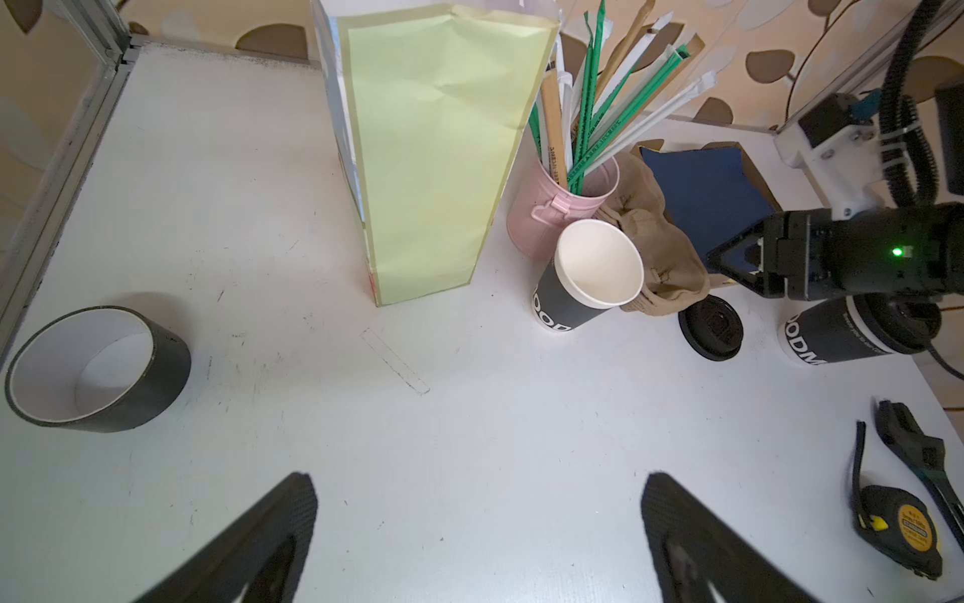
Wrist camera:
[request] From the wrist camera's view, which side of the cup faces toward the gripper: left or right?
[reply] Left.
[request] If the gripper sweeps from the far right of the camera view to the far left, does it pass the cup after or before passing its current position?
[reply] Before.
